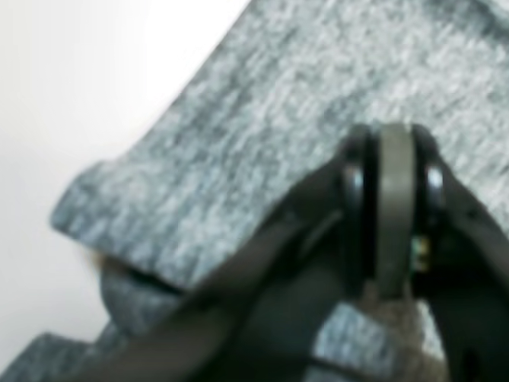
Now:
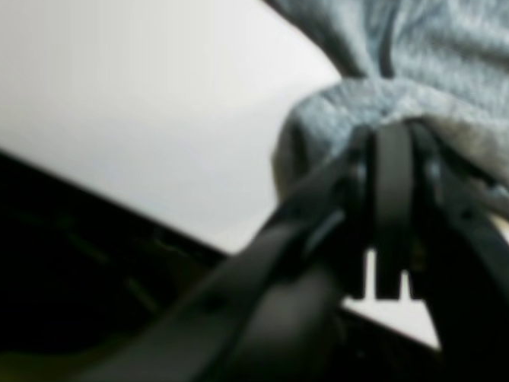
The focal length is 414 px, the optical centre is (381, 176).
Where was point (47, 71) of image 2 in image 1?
out of view
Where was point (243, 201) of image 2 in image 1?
out of view
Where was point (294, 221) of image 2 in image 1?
on the gripper
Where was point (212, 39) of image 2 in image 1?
out of view
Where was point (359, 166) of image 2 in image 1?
on the gripper
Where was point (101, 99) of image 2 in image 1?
out of view
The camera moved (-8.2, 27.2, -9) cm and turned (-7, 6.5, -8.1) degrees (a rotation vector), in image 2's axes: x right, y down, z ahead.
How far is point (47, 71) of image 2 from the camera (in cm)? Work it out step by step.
Match in image 1: out of view, so can't triangulate
Depth by eye ≈ 16.4 cm
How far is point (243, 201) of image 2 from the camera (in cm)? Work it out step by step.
Match in image 1: out of view, so can't triangulate
Depth by eye ≈ 17.4 cm
